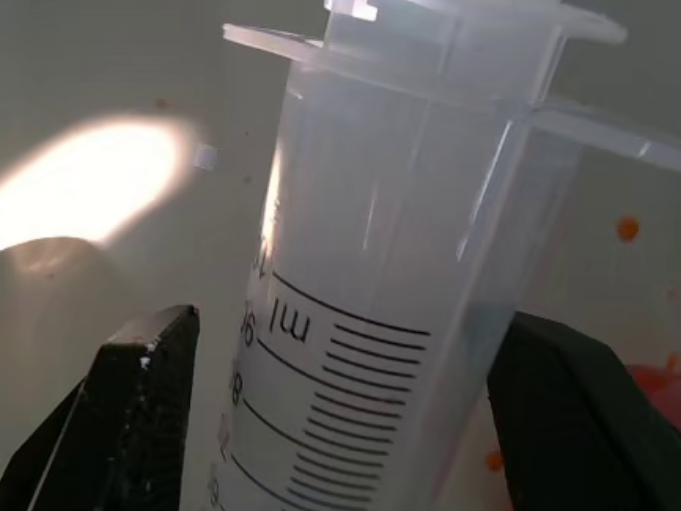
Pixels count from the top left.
what depth is the point at <68, 283> at
In cm, please. Just the number.
12.6
what depth is the point at <35, 354> at
In cm, please. Just the number.
12.3
what depth is the point at <397, 79> at
In cm, please. Just the number.
7.1
what depth is the point at <378, 461> at
In cm, please. Just the number.
8.7
what depth is the point at <280, 206> at
In cm, please. Just the number.
8.1
what depth is the point at <242, 345> at
In cm, please. Just the number.
8.9
